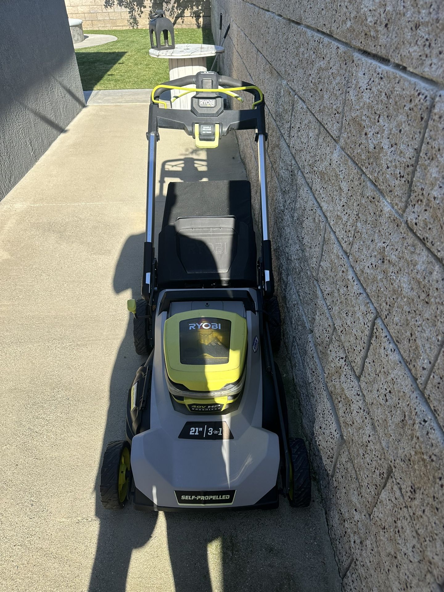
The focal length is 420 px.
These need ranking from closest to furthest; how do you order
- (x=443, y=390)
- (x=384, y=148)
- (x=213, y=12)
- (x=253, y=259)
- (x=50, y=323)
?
(x=443, y=390) < (x=384, y=148) < (x=253, y=259) < (x=50, y=323) < (x=213, y=12)

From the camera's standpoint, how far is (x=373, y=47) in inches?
57.6

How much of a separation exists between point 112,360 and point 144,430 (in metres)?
1.13

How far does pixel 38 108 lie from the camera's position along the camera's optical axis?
652 cm

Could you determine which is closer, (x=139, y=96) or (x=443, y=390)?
(x=443, y=390)

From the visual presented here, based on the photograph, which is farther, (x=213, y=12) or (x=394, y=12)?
(x=213, y=12)

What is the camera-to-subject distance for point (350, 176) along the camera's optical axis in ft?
5.64

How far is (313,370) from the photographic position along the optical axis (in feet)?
7.79

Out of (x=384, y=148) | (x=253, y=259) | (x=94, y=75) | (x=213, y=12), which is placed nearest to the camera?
(x=384, y=148)

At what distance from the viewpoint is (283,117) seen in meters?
3.01

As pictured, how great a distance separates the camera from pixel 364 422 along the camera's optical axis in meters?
1.64

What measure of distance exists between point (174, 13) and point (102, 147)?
1328 cm

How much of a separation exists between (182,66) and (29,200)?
392cm

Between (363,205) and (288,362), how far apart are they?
65.2 inches

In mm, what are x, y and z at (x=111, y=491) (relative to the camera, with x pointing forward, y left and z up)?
(2166, 563, -996)

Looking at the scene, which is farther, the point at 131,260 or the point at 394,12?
the point at 131,260

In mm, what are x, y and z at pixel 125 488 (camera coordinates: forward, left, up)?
(2303, 523, -1043)

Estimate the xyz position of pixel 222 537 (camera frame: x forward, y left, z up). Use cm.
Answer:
(220, 0, -125)

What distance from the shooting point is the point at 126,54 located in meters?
13.1

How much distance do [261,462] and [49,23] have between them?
26.5ft

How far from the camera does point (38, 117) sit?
6.53m

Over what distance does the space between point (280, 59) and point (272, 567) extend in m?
3.19

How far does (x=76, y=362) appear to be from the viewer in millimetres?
3205
